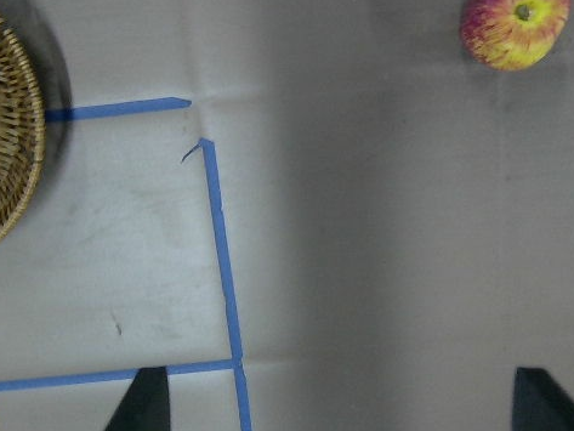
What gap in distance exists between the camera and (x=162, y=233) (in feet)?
1.574

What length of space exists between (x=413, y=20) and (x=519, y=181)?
165 millimetres

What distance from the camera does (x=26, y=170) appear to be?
44.0 cm

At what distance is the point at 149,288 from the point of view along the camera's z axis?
0.492 m

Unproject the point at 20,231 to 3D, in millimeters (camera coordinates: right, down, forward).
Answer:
(-226, 13, 474)

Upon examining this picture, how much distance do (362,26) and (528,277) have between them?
26.5 cm

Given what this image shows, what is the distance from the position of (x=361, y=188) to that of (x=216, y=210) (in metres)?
0.124

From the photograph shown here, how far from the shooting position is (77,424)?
1.716 ft

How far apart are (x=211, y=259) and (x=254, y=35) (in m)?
0.190

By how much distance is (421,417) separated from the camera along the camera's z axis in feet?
1.756

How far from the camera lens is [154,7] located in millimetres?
432

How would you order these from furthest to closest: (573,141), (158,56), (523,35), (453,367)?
(453,367), (573,141), (158,56), (523,35)

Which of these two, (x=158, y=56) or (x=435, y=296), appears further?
(x=435, y=296)

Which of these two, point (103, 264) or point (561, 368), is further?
point (561, 368)

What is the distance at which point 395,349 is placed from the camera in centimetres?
51.6

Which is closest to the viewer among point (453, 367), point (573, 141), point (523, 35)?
point (523, 35)

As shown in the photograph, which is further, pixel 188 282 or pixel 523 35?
pixel 188 282

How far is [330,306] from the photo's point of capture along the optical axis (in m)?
0.503

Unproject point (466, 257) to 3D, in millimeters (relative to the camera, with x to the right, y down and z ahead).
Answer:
(158, 37, 496)

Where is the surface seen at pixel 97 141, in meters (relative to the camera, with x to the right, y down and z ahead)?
(-0.155, -0.061, 0.457)

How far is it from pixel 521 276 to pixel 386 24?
0.250 metres

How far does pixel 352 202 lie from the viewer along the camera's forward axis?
479mm

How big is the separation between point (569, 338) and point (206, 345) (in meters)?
0.333
